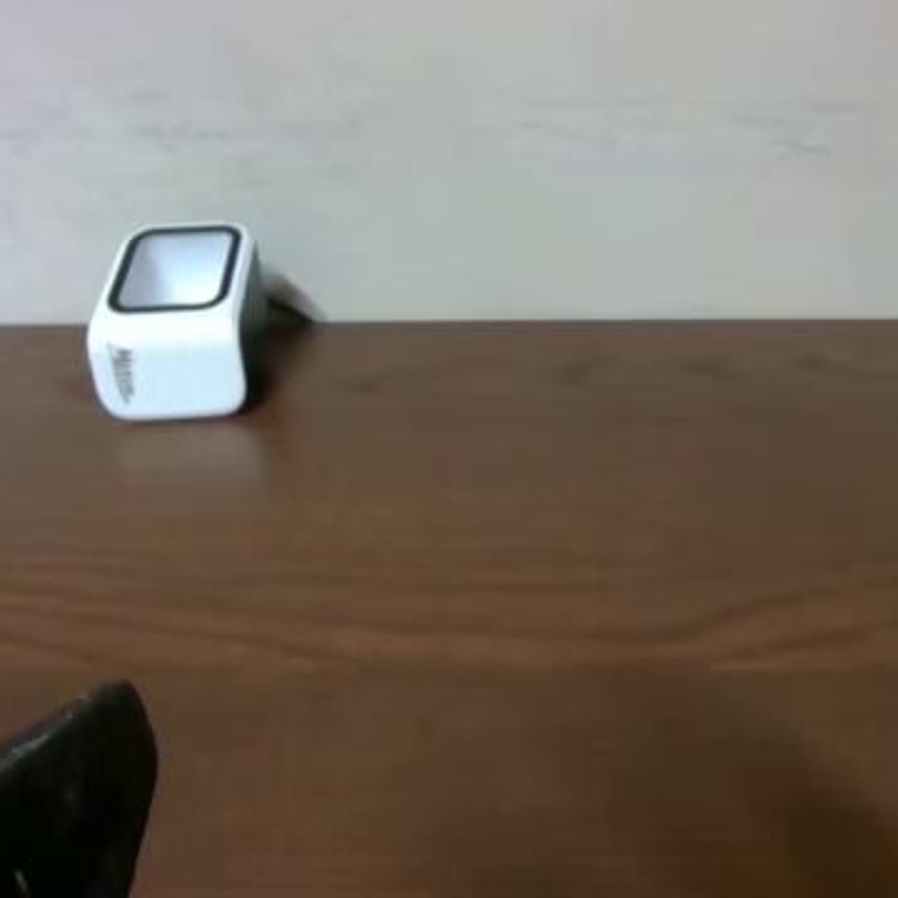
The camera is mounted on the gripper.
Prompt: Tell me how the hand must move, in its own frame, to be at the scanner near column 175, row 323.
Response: 8.1 inches left, 2.0 inches down, 14.1 inches forward

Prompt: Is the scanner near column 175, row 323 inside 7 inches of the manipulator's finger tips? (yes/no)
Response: No

